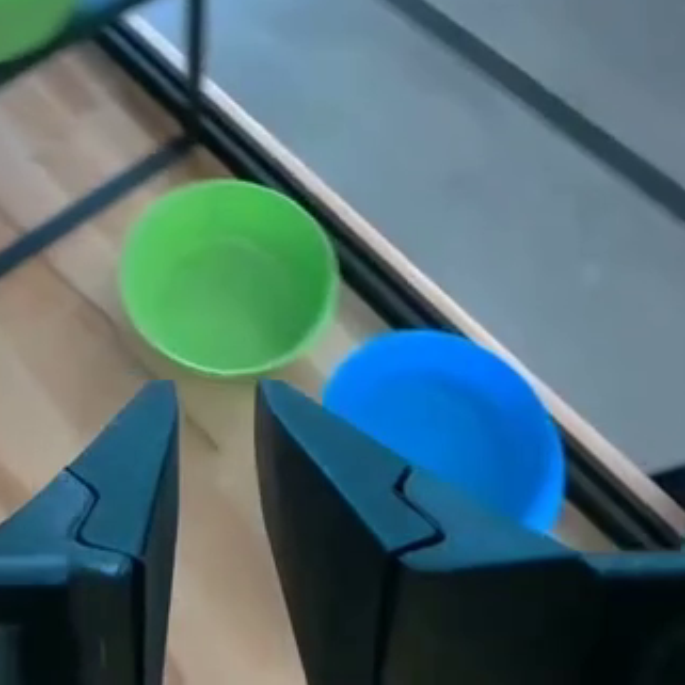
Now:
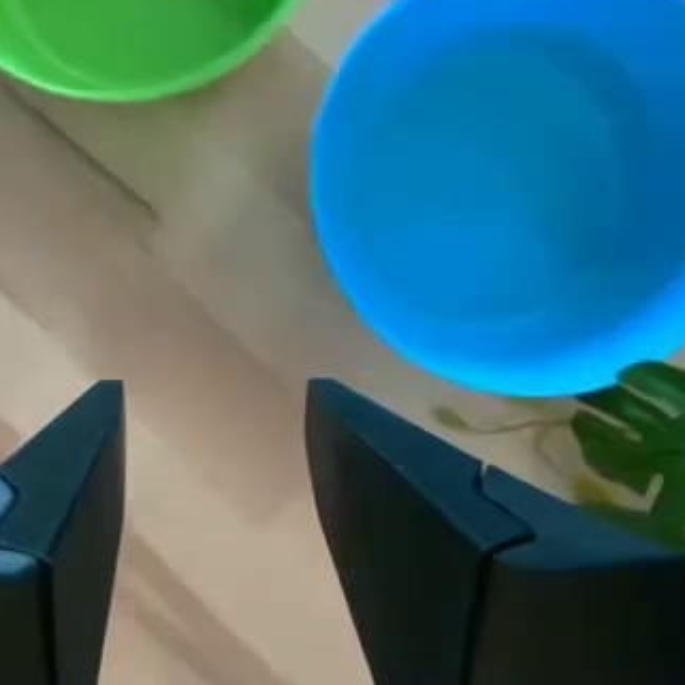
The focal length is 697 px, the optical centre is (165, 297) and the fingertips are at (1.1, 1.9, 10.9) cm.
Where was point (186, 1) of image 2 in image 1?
[248, 331]
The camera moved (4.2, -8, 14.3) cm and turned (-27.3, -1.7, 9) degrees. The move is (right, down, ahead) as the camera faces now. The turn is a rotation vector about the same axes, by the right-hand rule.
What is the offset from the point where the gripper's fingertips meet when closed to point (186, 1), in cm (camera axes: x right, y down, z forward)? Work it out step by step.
In image 1: (248, 331)
Lens distortion: small
Corrected for the turn = (248, 331) rotated by (27.3, 1.7, -9) degrees = (255, -37)
Disparity in x = 255 - 186 = 69 px
Pixels from centre = 255 - 165 = 90 px
Depth = (focal length * move right - pixels from centre * move ahead) / disparity = (697 * 4.2 - 90 * 14.3) / 69 = (2927.4 - 1287) / 69 = 1640.4 / 69 = 23.8 cm
Right of the camera = (x - centre x) * depth / focal length = (186 - 165) * 23.8 / 697 = 0.7 cm
Down from the camera = (y - centre y) * depth / focal length = (1 - 297) * 23.8 / 697 = -10.1 cm
From the fingertips = (right, down, depth) - fingertips = (0.7, -10.1, 23.8) - (1.1, 1.9, 10.9) = (-0.4, -12.0, 12.9) cm
Between the fingers? no
